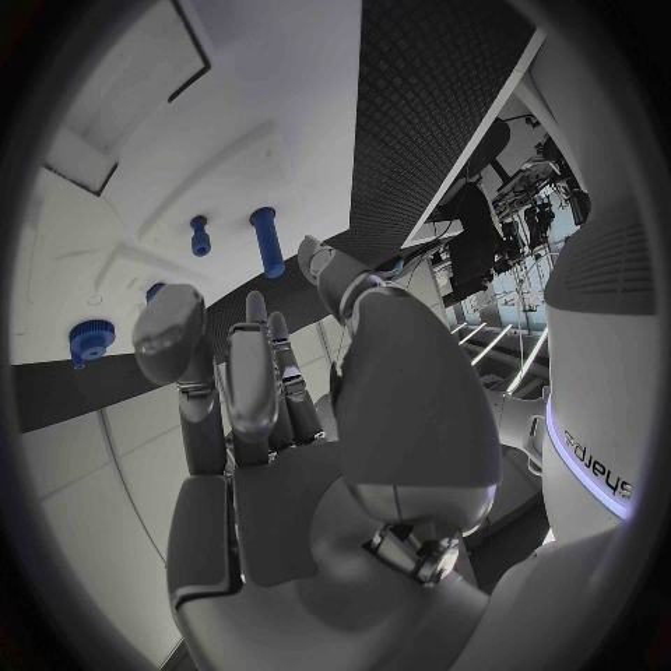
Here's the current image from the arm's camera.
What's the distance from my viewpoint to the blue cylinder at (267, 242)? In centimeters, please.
13.1 centimeters
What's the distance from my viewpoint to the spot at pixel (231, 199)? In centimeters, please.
10.6 centimeters
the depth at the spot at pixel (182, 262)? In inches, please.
5.1 inches
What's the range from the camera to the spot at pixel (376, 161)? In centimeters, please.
14.4 centimeters
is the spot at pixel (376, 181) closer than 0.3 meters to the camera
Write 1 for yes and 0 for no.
1
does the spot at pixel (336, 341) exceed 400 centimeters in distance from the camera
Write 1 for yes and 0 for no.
0
